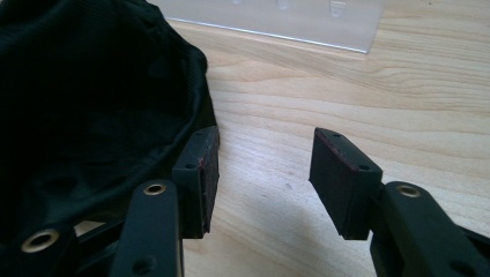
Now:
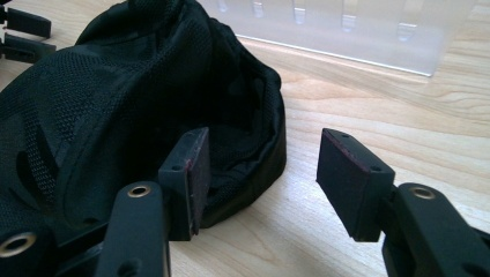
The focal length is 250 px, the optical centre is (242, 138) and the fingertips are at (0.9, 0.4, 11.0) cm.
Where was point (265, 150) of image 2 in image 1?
[181, 133]
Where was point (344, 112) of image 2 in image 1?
[282, 92]
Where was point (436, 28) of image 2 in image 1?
[367, 5]
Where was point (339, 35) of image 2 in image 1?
[276, 14]
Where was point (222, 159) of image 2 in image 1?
[147, 146]
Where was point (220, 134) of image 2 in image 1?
[146, 121]
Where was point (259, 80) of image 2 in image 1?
[183, 60]
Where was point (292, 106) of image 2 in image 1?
[230, 89]
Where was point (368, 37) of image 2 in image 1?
[304, 15]
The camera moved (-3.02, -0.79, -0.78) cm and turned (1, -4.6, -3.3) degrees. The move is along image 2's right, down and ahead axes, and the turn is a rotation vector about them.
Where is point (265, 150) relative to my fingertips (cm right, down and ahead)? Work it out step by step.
Match in image 1: (181, 133)
Lens distortion: small
Without the rotation = (181, 133) rotated by (-1, 4.6, 3.3) degrees = (202, 135)
Parallax in x = 202 - 265 = -63 px
Pixels from centre = 202 - 242 = -40 px
Depth = (focal length * move right - pixels from centre * move ahead) / parallax = (250 * (-3.02) - (-40) * (-0.78)) / (-63) = (-755 - 31.2) / (-63) = -786.2 / (-63) = 12.5 cm
Right of the camera = (x - centre x) * depth / focal length = (265 - 242) * 12.5 / 250 = 1.1 cm
Down from the camera = (y - centre y) * depth / focal length = (150 - 138) * 12.5 / 250 = 0.6 cm
Offset = (right, down, depth) - fingertips = (1.1, 0.6, 12.5) - (0.9, 0.4, 11.0) = (0.2, 0.2, 1.5) cm
Between the fingers? maybe
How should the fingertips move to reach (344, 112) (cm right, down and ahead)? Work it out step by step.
Match in image 1: (282, 92)
Lens distortion: small
Without the rotation = (282, 92) rotated by (-1, 4.6, 3.3) degrees = (305, 99)
Parallax in x = 305 - 344 = -39 px
Pixels from centre = 305 - 242 = 63 px
Depth = (focal length * move right - pixels from centre * move ahead) / parallax = (250 * (-3.02) - 63 * (-0.78)) / (-39) = (-755 - (-49.14)) / (-39) = -705.86 / (-39) = 18.1 cm
Right of the camera = (x - centre x) * depth / focal length = (344 - 242) * 18.1 / 250 = 7.4 cm
Down from the camera = (y - centre y) * depth / focal length = (112 - 138) * 18.1 / 250 = -1.9 cm
Offset = (right, down, depth) - fingertips = (7.4, -1.9, 18.1) - (0.9, 0.4, 11.0) = (6.5, -2.3, 7.1) cm
Between the fingers? no
